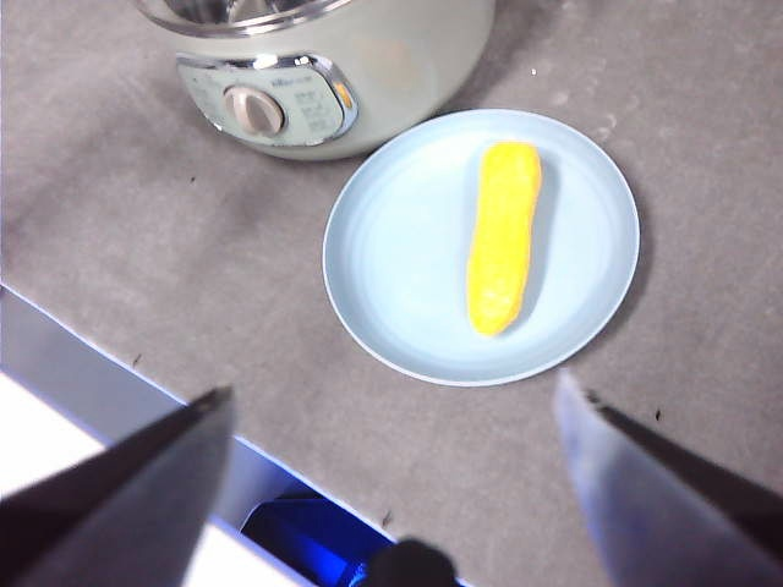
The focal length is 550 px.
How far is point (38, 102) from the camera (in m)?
0.560
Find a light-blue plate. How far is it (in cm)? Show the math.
Pixel: (392, 270)
Edges: (323, 247), (640, 247)
Size in the image = 640 - 323 = 317 px
Physical size ≈ 20.1 cm
Depth = focal length · physical size / size in the image = 550 · 20.1 / 317 = 34.9 cm
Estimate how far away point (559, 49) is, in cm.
43.0
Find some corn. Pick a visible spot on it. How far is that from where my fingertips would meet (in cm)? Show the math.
Where the fingertips would meet: pixel (400, 398), depth ≈ 13.4 cm
Corn: pixel (503, 235), depth ≈ 33.3 cm
Forward = object depth - fingertip depth = 33.3 - 13.4 = 19.9 cm
Right of the fingertips ≈ 6.2 cm
Down from the fingertips ≈ -6.0 cm
Total distance = √(forward² + right² + down²) = √(19.9² + 6.2² + (-6.0)²) = 21.7 cm
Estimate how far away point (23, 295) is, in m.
0.456
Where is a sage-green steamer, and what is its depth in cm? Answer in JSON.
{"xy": [404, 62], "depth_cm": 35.4}
